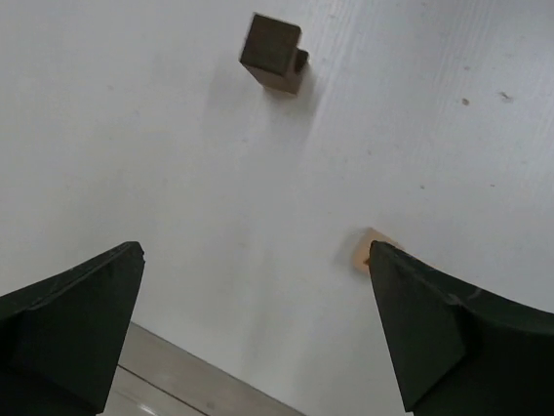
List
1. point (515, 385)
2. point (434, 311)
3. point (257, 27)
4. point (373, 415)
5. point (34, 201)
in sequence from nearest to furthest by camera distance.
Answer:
point (515, 385) → point (434, 311) → point (257, 27) → point (373, 415) → point (34, 201)

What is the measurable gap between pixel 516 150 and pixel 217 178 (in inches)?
9.19

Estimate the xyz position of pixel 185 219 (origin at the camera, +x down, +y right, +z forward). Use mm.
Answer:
(10, -80, 334)

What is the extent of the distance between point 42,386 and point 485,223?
30.0 cm

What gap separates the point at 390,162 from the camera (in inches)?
11.85

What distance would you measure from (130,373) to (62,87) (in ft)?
0.901

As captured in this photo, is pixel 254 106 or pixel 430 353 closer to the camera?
pixel 430 353

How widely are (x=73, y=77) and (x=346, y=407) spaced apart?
379 mm

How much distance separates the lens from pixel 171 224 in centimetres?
33.7

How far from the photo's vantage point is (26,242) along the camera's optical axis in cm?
36.4

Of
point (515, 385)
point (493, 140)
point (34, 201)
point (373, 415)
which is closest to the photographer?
point (515, 385)

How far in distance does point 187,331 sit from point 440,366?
29.2 cm

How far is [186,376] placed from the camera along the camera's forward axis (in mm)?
346

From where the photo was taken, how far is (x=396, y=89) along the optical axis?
0.295m

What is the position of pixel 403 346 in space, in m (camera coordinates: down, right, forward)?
(0.042, 0.038, 0.115)

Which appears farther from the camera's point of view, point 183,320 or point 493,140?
point 183,320

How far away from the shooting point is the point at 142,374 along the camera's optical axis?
1.169 feet

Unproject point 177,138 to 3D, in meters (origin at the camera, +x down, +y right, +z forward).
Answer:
(-0.060, -0.087, 0.328)

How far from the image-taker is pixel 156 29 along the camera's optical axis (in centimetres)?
32.1

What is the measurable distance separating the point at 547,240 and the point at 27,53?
1.534ft

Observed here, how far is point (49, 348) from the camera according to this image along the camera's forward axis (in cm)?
8.8

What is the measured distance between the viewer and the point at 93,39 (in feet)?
1.089

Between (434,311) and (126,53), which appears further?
(126,53)
